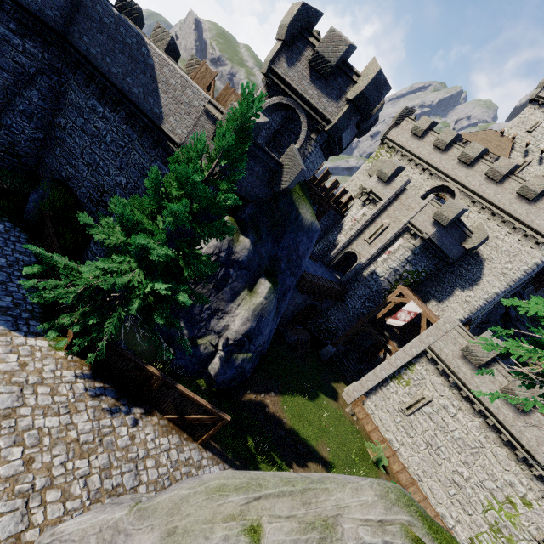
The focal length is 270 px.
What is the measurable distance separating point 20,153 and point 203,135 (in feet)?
47.1

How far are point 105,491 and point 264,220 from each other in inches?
485

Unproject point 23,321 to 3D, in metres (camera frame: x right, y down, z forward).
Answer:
(-8.39, 1.68, 9.18)

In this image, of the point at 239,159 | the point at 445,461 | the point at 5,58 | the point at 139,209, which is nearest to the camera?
the point at 239,159

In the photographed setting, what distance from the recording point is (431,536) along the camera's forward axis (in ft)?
12.8

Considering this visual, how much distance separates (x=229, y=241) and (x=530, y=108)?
4419 cm

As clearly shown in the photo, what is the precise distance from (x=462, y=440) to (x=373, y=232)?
1758cm

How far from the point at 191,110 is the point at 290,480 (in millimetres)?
14388

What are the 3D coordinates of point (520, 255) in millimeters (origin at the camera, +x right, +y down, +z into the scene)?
(21038, -1403, 23016)

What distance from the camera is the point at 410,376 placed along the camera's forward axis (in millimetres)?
21016

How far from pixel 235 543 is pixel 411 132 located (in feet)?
117

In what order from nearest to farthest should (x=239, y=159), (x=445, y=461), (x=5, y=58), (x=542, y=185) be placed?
(x=239, y=159), (x=5, y=58), (x=445, y=461), (x=542, y=185)

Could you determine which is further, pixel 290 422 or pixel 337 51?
pixel 290 422

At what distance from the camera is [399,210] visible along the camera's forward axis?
25531 millimetres

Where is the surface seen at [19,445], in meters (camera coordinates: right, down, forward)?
(-6.10, 4.20, 6.57)

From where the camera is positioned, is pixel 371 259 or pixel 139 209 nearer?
pixel 139 209

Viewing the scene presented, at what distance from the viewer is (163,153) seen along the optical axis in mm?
14133

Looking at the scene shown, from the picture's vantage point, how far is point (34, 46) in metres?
13.9

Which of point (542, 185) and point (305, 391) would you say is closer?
point (305, 391)

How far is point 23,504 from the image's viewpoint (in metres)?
5.90

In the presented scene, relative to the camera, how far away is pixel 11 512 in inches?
224

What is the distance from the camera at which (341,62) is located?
14445 mm

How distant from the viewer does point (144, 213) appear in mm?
9781
